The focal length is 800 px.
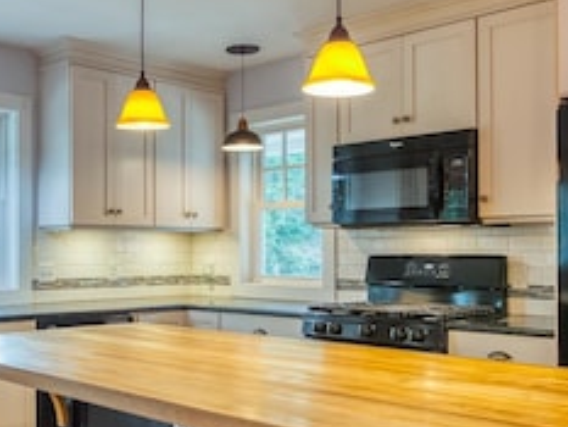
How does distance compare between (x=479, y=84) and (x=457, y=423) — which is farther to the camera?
(x=479, y=84)

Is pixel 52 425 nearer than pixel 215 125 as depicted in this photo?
Yes

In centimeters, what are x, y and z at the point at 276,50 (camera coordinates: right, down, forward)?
(-6, -99, 489)

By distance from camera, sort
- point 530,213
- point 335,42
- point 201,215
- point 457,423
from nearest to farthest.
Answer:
point 457,423
point 335,42
point 530,213
point 201,215

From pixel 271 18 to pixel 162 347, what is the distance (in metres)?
2.36

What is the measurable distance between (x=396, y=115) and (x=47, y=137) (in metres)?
2.00

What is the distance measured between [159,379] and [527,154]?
2.40 metres

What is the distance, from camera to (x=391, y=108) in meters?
4.15

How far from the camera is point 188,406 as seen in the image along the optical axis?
1585mm

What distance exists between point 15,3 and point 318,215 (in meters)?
1.96

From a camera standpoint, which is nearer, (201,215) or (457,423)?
(457,423)

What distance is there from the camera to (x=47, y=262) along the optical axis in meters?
4.70

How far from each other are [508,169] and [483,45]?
591mm

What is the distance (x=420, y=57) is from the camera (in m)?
4.06

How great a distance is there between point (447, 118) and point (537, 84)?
1.46 ft

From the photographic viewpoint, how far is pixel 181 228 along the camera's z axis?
5.07m

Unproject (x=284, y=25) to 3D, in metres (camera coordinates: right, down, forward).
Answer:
(-0.01, -1.02, 4.41)

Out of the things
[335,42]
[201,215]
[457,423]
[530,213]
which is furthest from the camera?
[201,215]

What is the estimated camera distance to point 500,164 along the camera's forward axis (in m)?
3.80

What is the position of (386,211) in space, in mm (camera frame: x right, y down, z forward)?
(498, -12, 4103)

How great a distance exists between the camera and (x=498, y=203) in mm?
3813

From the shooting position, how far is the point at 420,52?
160 inches

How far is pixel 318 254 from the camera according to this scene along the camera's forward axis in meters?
4.99
